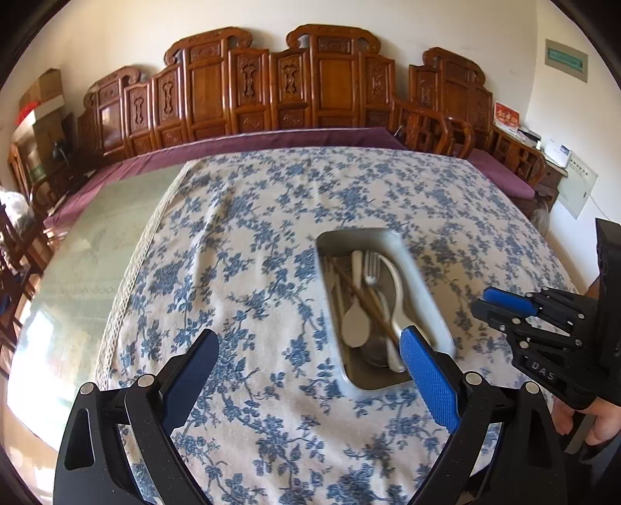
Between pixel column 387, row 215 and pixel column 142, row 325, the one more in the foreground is pixel column 142, row 325.
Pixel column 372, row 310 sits 26.8 cm from the camera.
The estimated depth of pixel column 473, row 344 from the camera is 25.6 cm.
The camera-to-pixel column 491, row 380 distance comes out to 21.9 cm.
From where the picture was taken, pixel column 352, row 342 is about 25.0 cm away.
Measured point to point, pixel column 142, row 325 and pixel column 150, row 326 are 1.4 cm apart.
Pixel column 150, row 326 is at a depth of 26.8 cm.
